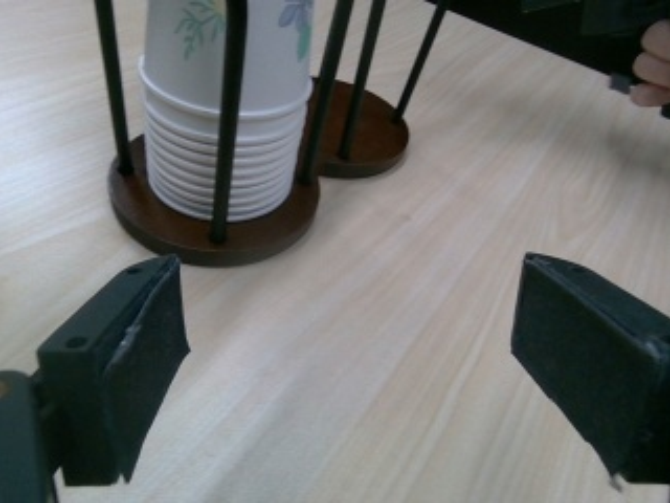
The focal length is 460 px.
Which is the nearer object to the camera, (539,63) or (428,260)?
(428,260)

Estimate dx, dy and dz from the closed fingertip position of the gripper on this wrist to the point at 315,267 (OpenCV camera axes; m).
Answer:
(-0.012, 0.000, 0.106)

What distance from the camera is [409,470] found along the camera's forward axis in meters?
0.162

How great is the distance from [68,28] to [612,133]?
45.4 centimetres

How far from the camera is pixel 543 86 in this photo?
17.59 inches

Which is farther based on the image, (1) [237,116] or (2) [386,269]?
(2) [386,269]

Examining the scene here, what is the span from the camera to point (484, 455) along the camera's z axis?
0.173 metres

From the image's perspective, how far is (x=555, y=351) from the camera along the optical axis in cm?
8.6

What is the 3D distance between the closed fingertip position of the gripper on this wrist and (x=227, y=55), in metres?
0.078

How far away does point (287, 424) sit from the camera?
163 millimetres

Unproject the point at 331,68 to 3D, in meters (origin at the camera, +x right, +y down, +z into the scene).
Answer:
(-0.002, -0.081, 0.200)

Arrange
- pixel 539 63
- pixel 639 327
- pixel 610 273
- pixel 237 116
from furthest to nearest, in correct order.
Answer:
pixel 539 63 > pixel 610 273 > pixel 237 116 > pixel 639 327

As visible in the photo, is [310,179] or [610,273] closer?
[310,179]

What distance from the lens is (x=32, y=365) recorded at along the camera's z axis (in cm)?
15.6

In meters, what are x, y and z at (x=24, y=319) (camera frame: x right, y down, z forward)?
(-0.120, 0.026, 0.167)

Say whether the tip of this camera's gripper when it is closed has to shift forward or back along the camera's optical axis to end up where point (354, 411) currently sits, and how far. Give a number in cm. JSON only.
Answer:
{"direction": "forward", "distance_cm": 5.9}

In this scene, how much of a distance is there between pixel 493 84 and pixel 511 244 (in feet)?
0.730

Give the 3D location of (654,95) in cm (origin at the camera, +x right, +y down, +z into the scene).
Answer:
(21.8, -10.7, 32.4)

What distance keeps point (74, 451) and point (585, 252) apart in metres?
0.282

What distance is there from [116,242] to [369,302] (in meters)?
0.120

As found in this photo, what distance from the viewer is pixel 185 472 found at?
0.473ft

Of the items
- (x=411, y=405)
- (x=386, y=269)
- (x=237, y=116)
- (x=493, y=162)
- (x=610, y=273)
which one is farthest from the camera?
(x=493, y=162)

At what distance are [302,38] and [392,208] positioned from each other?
4.57 inches

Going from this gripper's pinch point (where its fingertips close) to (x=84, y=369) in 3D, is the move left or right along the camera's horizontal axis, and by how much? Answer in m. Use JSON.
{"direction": "left", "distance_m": 0.037}

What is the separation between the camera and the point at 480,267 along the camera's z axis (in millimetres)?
246

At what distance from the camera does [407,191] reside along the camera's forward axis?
279 mm

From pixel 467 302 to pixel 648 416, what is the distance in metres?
0.160
